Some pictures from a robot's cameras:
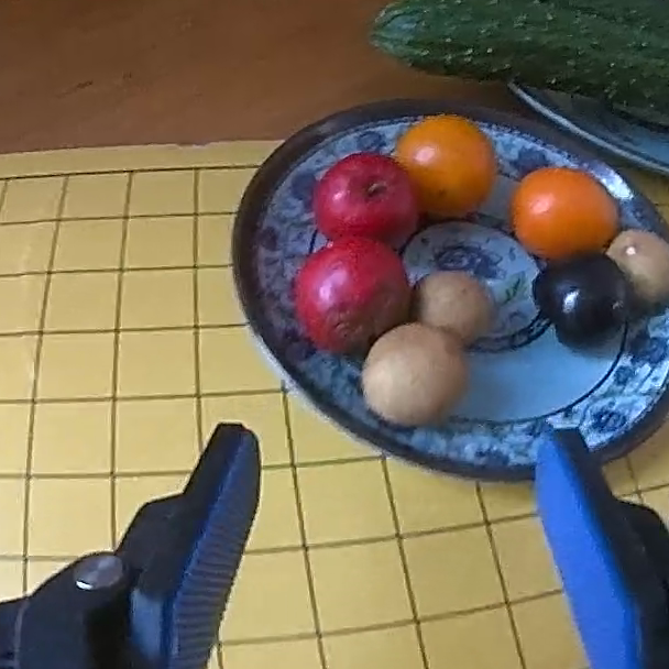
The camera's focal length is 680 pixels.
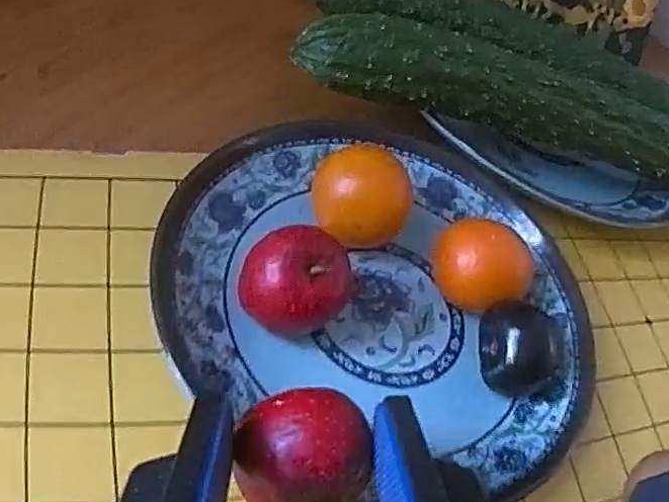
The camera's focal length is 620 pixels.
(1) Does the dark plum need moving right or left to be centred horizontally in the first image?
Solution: Left
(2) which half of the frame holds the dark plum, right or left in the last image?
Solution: Right
